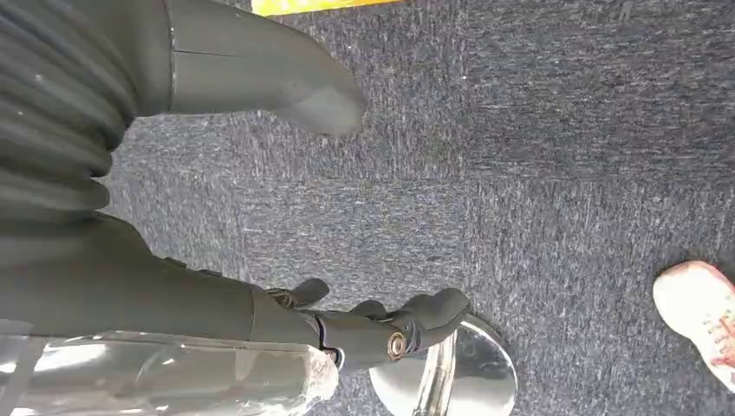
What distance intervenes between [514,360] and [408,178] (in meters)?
0.414

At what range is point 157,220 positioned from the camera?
0.893 metres

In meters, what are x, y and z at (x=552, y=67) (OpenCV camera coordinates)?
(0.277, -0.216, 0.561)

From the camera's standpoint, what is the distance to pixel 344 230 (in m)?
0.754

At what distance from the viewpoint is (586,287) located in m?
0.647

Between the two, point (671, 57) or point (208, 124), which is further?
point (208, 124)

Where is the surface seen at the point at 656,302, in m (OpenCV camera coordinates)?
(0.449, 0.142, 0.578)

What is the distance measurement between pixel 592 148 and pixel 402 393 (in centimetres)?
60.1

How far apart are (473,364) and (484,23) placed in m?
0.608

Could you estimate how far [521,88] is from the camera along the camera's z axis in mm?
583

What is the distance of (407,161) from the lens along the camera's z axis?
673mm

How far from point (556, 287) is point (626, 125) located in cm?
28.9

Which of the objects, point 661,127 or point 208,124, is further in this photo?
point 208,124

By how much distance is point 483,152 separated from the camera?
0.630m

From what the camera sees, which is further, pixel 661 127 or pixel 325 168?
pixel 325 168

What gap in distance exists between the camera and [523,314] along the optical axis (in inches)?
27.44

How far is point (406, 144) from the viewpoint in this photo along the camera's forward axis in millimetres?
663

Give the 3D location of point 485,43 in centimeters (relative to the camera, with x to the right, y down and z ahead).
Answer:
(18.2, -25.9, 57.9)

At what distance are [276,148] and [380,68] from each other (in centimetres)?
25.6

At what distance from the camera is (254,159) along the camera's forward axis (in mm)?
765

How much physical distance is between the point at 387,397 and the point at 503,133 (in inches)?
23.66
